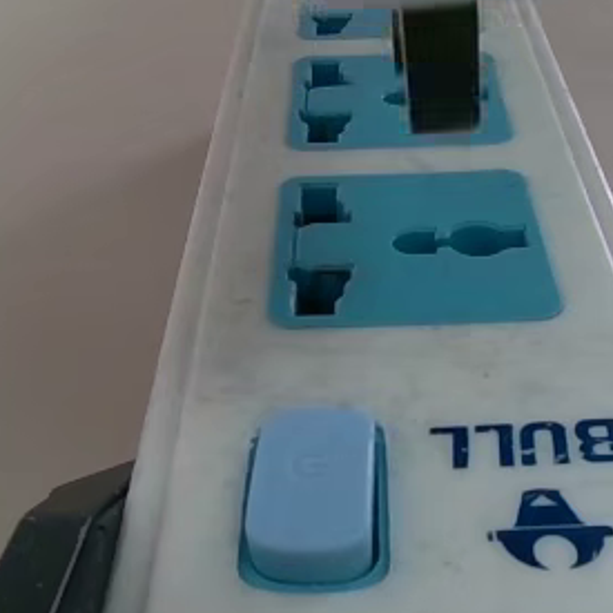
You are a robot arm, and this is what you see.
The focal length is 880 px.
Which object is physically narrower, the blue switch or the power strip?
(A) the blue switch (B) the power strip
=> A
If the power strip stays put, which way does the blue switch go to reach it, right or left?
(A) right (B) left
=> A
